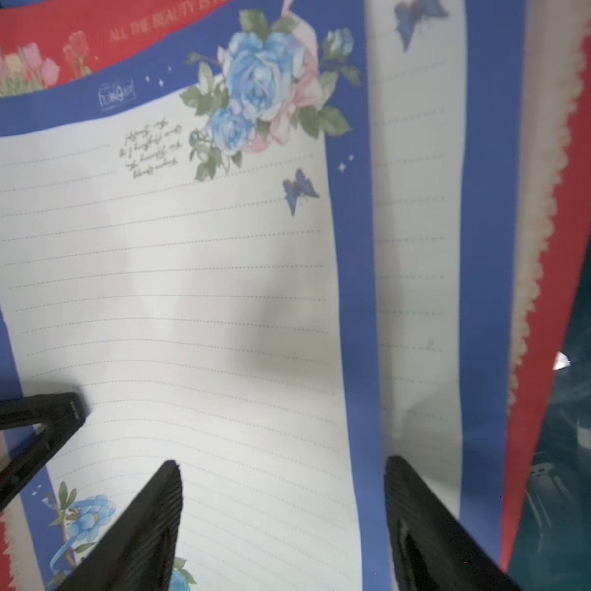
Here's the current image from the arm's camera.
end effector line-up move for the blue-bordered stationery paper at column 167, row 306 (m)	left by 0.042 and up by 0.027
the blue-bordered stationery paper at column 167, row 306 distance to camera (m)	0.124
